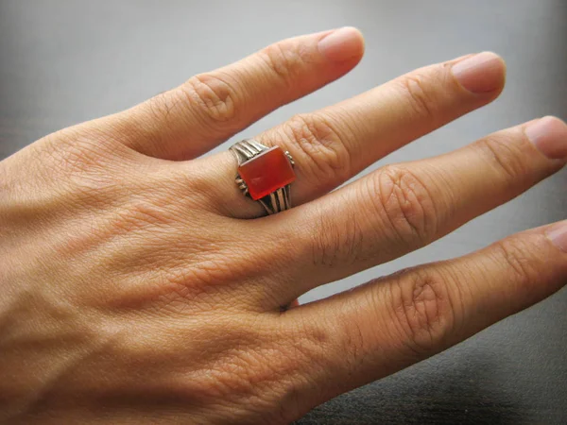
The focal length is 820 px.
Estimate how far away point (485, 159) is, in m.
0.21
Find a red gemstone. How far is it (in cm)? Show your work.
Location: (266, 172)
Endpoints: (246, 183), (289, 161)
Size in the image = √((289 - 246)² + (183 - 161)²) = 48 px
Real size ≈ 1.2 cm
Distance from the camera = focal length · real size / size in the image = 820 · 1.2 / 48 = 20.5 cm
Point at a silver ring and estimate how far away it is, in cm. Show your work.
Location: (265, 174)
Endpoints: (244, 140), (285, 209)
Size in the image = √((285 - 244)² + (209 - 140)²) = 80 px
Real size ≈ 2.0 cm
Distance from the camera = focal length · real size / size in the image = 820 · 2.0 / 80 = 20.5 cm
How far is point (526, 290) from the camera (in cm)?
19.8
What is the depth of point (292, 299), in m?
0.21
